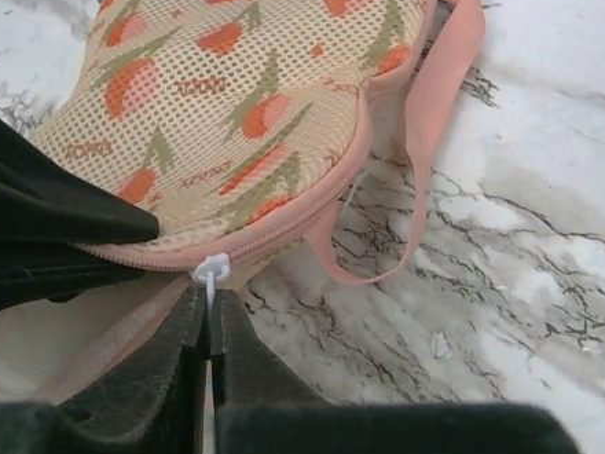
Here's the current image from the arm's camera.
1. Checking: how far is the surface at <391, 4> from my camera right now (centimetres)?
24.8 cm
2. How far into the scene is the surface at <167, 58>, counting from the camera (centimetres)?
24.0 cm
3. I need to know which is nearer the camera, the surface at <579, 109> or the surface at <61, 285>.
the surface at <61, 285>
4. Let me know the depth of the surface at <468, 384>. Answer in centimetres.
24.5 cm
